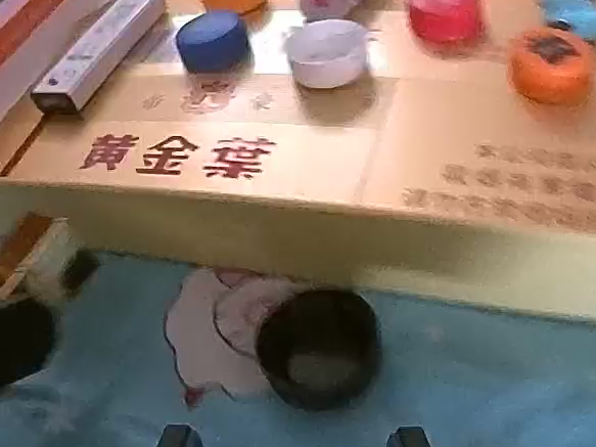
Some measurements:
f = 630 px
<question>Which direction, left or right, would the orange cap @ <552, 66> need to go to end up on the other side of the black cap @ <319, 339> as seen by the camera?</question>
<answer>left</answer>
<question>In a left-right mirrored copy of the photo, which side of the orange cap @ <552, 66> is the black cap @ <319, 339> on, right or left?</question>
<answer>right</answer>
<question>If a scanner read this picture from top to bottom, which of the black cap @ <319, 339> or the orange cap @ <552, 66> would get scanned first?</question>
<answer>the orange cap</answer>
